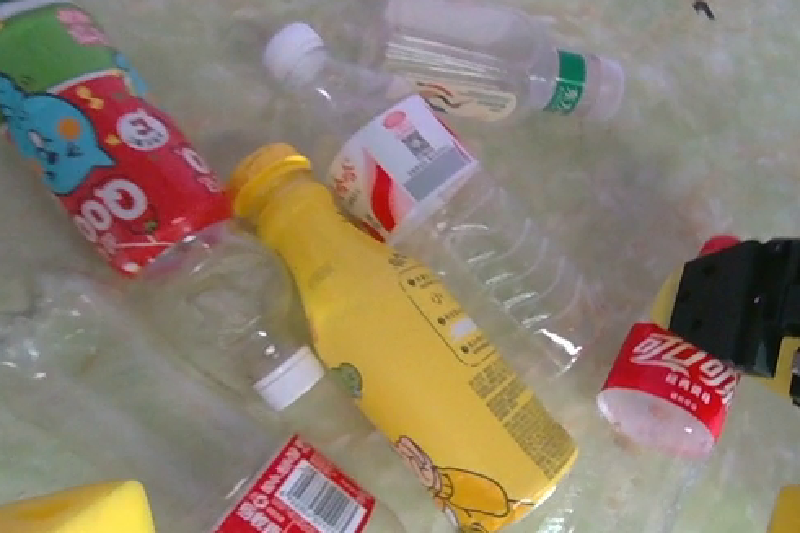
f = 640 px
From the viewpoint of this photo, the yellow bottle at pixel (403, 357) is 275 mm away.
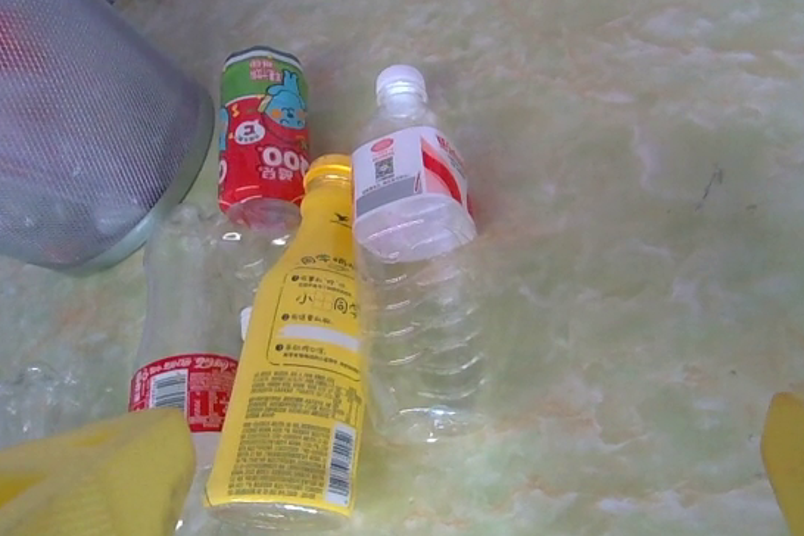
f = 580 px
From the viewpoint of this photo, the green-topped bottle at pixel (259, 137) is 378 mm away.
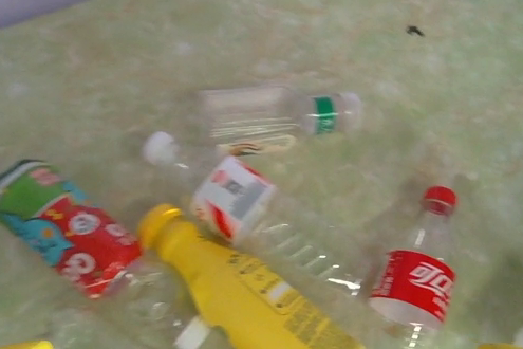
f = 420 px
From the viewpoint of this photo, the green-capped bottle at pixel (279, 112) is 398 mm away.
